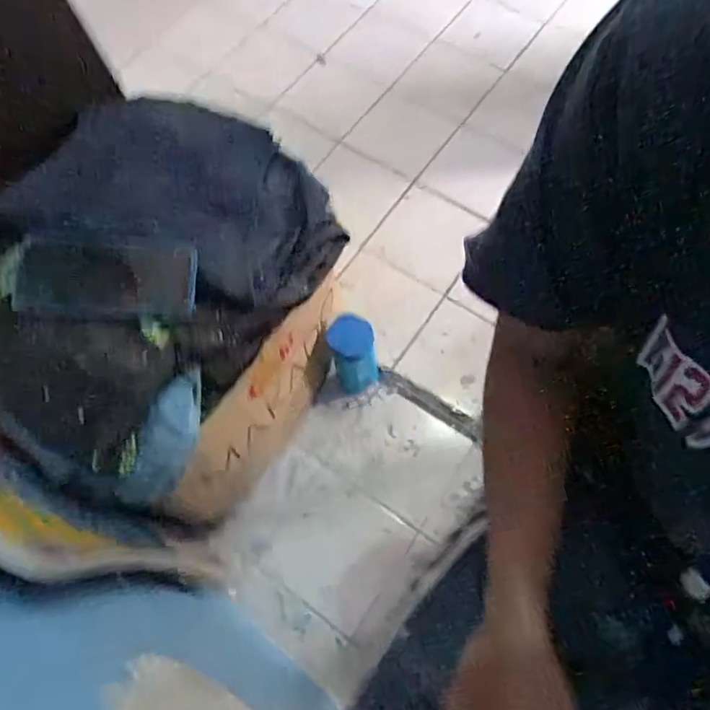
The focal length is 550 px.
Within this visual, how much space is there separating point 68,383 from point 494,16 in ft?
4.681

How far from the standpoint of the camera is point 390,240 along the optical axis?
1151mm

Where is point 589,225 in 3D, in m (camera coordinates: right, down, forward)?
(0.146, -0.081, 0.342)

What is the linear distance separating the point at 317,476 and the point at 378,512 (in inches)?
4.75

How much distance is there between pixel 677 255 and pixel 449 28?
125.9 cm

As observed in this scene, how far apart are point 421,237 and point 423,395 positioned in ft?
1.168

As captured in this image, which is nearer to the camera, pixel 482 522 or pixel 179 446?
pixel 482 522

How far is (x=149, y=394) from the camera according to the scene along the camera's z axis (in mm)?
554

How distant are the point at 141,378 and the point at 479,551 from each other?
1.195ft

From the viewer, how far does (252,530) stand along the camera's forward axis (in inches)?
35.41

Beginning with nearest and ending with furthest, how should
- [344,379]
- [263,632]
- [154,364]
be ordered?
[154,364]
[263,632]
[344,379]

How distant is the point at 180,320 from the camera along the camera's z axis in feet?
1.839

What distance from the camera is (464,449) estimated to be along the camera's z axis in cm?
95.8

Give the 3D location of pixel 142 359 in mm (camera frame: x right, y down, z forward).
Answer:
(-212, 5, 546)

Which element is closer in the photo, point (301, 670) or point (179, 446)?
point (179, 446)

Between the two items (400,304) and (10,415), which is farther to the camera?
(400,304)

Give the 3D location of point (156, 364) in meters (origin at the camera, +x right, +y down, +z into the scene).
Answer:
(-0.200, 0.009, 0.552)

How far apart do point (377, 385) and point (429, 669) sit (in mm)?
583

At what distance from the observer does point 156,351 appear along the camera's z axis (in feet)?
1.804

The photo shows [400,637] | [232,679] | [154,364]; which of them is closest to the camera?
[400,637]

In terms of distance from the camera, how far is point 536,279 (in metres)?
0.371

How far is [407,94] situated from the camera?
126.9cm

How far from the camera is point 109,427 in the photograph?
21.28 inches
